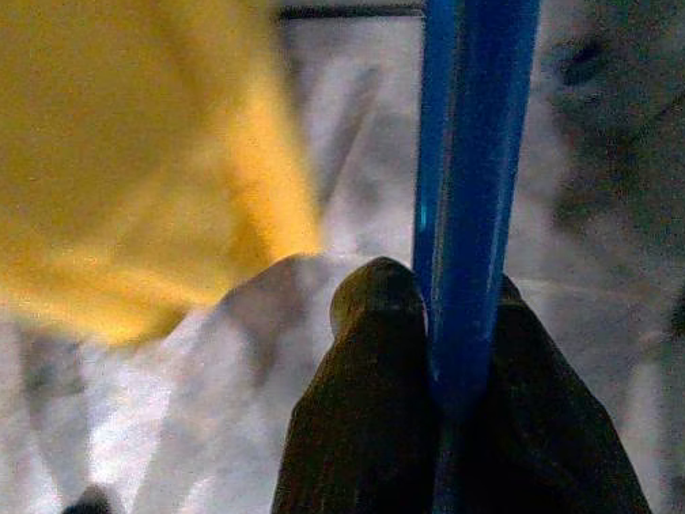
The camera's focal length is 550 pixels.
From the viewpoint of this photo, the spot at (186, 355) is seventy-one centimetres away.
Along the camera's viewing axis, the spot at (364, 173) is seventy-nine centimetres out.
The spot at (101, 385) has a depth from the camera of seventy-three centimetres.
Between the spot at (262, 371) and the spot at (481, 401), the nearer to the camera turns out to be the spot at (481, 401).
